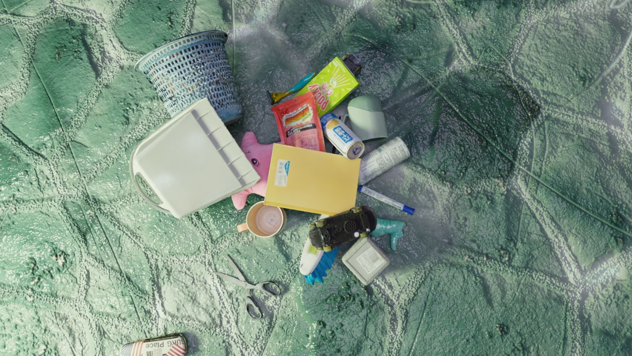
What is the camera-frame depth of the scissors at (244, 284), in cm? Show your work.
Edge pixels: (226, 255), (279, 295)
Physical size across the view: about 16.1 cm
Size in pixels = sqrt((279 - 226)^2 + (295 - 255)^2) = 66 px
Focal length: about 450 px
Depth = focal length * physical size / size in pixels = 450 * 16.1 / 66 = 109.8 cm
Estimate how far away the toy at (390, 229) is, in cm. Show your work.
Edge pixels: (376, 224), (402, 235)
Physical size across the view: about 6.9 cm
Size in pixels = sqrt((402 - 376)^2 + (235 - 224)^2) = 28 px
Depth = focal length * physical size / size in pixels = 450 * 6.9 / 28 = 110.9 cm
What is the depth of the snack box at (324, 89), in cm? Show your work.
Edge pixels: (294, 96), (361, 63)
Physical size across the view: about 18.0 cm
Size in pixels = sqrt((361 - 294)^2 + (96 - 63)^2) = 75 px
Depth = focal length * physical size / size in pixels = 450 * 18.0 / 75 = 108.0 cm
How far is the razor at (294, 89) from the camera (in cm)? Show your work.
Edge pixels: (267, 95), (314, 75)
Physical size across the view: about 12.7 cm
Size in pixels = sqrt((314 - 267)^2 + (95 - 75)^2) = 51 px
Depth = focal length * physical size / size in pixels = 450 * 12.7 / 51 = 112.1 cm
